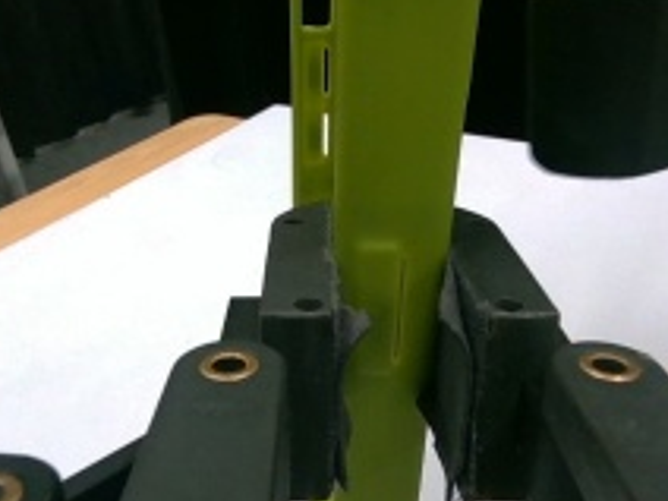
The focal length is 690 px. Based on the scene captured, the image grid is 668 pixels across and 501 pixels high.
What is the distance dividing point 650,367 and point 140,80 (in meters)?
2.72

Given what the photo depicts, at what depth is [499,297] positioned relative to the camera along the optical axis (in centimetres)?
8.5

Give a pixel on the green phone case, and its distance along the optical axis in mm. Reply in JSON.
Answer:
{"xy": [382, 149], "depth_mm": 87}

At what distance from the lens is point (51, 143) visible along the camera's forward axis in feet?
7.71

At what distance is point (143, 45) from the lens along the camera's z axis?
2.57 m

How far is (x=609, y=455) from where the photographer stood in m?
0.06

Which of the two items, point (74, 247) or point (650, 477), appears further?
point (74, 247)

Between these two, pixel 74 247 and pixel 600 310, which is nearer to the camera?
pixel 600 310

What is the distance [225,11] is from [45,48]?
1133 millimetres

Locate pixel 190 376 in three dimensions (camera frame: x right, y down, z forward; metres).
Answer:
(-0.016, 0.014, 0.073)

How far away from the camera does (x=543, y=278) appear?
360mm

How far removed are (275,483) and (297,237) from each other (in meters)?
0.05

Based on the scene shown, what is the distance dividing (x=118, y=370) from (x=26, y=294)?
0.339 ft

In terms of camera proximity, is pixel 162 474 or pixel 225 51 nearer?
pixel 162 474

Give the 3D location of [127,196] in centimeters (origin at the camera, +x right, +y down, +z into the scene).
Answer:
(-14.8, -3.8, 49.2)

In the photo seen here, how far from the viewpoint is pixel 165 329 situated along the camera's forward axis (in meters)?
0.35

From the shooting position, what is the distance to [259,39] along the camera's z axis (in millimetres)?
1410

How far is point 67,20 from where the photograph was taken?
7.521 ft
